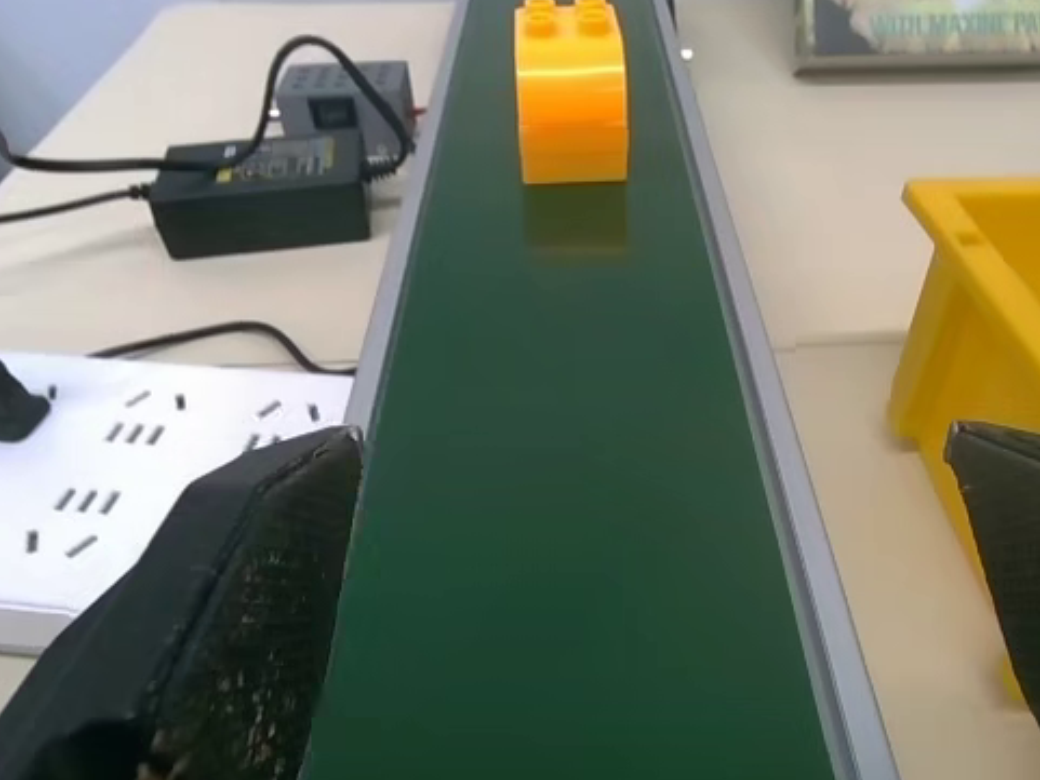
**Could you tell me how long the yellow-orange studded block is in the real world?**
2.2 in

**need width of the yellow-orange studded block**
1.2 in

